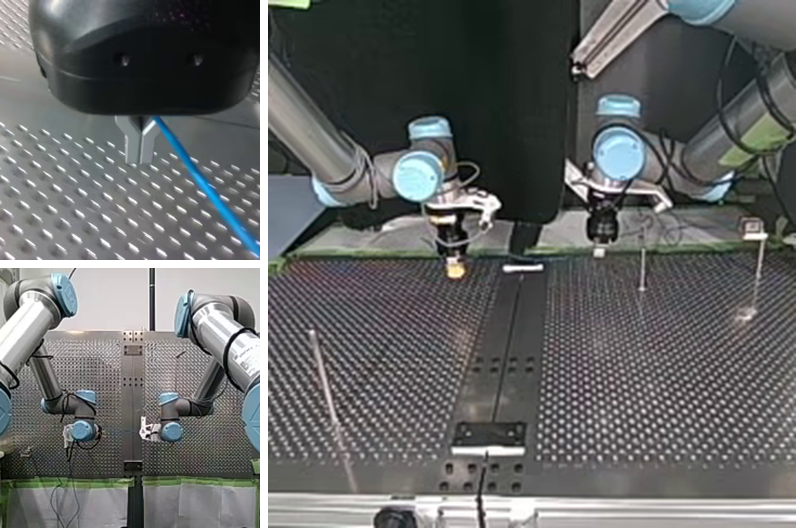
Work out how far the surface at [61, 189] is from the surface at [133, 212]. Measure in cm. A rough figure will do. About 6 cm.
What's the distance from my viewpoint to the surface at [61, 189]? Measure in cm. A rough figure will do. Approximately 25 cm.
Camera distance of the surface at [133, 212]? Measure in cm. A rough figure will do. Roughly 25 cm.
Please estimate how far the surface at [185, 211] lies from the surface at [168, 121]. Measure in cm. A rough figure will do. roughly 11 cm
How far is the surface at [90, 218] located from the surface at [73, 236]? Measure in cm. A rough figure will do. roughly 2 cm
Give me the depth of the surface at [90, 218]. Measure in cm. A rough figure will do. It's about 24 cm away.
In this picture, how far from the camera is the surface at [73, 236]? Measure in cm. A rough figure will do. It's 23 cm away.
